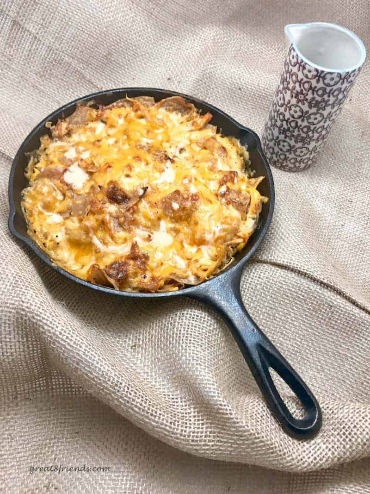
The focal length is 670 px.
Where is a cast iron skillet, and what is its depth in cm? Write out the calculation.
Position in the image: (206, 290)
Edge pixels: (65, 105), (319, 426)
Size in pixels = √((319 − 65)² + (426 − 105)²) = 409 px
Actual size ≈ 32.7 cm
Distance = focal length × actual size / size in pixels = 670 × 32.7 / 409 = 53.6 cm
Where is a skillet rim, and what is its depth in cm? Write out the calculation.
Position in the image: (144, 295)
Edge pixels: (9, 190), (272, 210)
Size in pixels = √((272 − 9)² + (210 − 190)²) = 264 px
Actual size ≈ 21.7 cm
Distance = focal length × actual size / size in pixels = 670 × 21.7 / 264 = 55.1 cm
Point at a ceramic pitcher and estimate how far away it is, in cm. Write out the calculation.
Position in the image: (311, 91)
Edge pixels: (282, 169), (336, 25)
Size in pixels = √((336 − 282)² + (169 − 25)²) = 154 px
Actual size ≈ 14.0 cm
Distance = focal length × actual size / size in pixels = 670 × 14.0 / 154 = 60.9 cm
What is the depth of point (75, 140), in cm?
62.3
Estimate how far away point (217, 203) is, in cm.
57.9
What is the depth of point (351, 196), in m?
0.671
